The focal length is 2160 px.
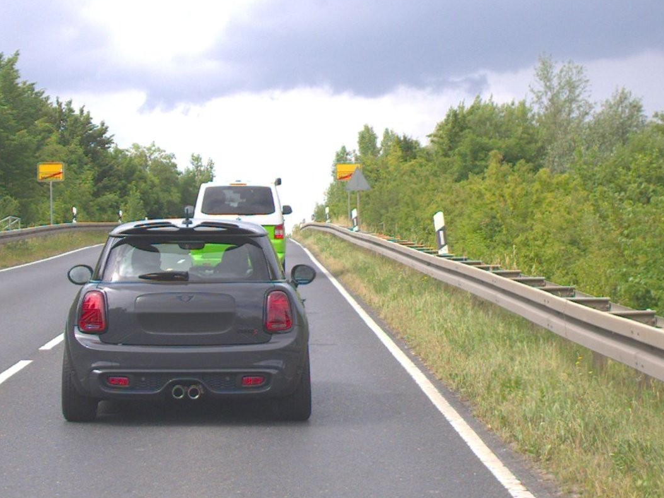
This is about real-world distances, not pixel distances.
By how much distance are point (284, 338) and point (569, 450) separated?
2235mm

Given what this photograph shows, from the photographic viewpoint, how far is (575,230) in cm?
3503

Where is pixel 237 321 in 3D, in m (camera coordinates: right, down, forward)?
(-0.63, 0.48, 14.45)

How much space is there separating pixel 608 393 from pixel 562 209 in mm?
26050

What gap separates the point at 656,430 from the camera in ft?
41.7

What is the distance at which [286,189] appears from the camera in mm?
42013

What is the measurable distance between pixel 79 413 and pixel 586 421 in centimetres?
348

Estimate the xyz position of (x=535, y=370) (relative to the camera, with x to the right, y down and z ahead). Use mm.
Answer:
(1591, 946, 17028)

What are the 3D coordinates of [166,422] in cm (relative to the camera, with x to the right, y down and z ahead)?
(-116, 121, 1516)

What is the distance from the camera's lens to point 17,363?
20.1m

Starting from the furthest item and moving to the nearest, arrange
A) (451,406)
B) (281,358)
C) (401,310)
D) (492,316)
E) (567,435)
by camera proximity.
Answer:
(401,310) → (492,316) → (451,406) → (281,358) → (567,435)

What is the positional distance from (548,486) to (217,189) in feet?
99.2

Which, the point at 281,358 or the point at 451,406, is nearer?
the point at 281,358

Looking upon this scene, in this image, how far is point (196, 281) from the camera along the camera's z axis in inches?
565

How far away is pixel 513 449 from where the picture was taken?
45.2 feet

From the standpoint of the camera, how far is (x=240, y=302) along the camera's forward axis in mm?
14300

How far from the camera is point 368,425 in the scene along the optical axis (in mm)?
15161

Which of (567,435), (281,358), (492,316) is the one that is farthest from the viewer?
(492,316)

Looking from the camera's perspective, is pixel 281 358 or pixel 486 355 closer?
pixel 281 358

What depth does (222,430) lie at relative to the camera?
1476 cm

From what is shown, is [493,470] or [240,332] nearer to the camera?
[493,470]

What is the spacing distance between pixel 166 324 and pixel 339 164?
213 feet

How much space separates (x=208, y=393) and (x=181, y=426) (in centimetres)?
30
